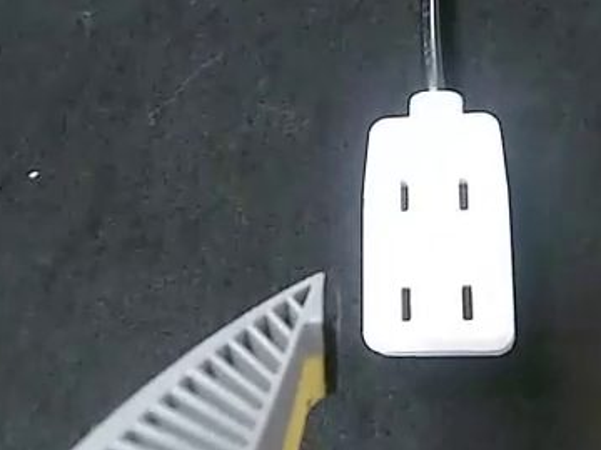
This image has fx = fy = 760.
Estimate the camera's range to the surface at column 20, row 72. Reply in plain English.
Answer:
It's 19.3cm away.
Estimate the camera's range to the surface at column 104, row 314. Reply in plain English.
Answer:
It's 17.8cm away.
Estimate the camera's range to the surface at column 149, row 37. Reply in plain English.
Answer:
It's 18.7cm away.
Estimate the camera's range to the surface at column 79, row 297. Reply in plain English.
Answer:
It's 18.0cm away.
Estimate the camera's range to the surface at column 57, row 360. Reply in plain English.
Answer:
It's 17.9cm away.
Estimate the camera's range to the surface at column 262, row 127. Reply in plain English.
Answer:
It's 17.7cm away.
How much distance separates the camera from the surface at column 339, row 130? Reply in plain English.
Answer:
Approximately 17.3cm.
